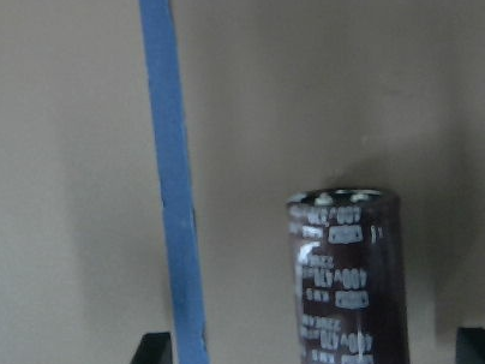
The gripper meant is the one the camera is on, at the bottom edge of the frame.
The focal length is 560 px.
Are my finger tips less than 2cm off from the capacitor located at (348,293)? No.
